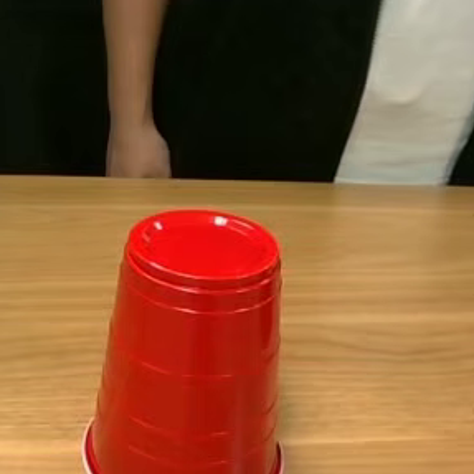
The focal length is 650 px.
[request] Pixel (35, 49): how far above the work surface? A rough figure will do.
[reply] about 9 cm
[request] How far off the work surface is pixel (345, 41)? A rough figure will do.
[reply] about 13 cm
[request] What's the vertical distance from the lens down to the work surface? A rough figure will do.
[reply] about 23 cm
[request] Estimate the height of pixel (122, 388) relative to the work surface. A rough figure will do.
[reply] about 6 cm
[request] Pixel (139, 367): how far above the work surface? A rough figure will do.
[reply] about 7 cm
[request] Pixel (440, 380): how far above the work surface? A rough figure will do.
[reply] about 0 cm
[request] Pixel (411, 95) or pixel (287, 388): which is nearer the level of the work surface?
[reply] pixel (287, 388)
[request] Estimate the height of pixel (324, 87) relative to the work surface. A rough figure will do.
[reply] about 9 cm
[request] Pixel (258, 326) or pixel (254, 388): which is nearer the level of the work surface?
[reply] pixel (254, 388)
